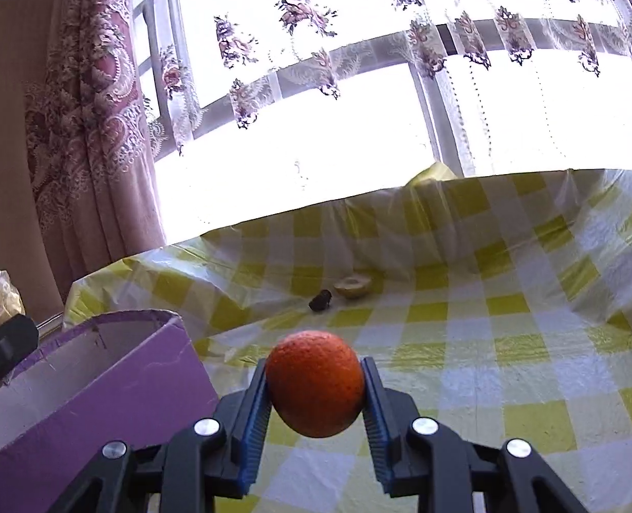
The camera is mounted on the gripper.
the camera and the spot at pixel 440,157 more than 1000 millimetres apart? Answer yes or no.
no
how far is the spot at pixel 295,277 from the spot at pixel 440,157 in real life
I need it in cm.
Just about 37.9 centimetres.
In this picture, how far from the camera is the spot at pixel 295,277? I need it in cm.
Looks like 60.2 centimetres.
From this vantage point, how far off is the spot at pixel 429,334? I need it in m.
It's about 0.359 metres away.
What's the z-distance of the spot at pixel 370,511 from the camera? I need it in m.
I'd say 0.152 metres.
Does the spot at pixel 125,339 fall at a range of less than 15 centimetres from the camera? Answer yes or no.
no
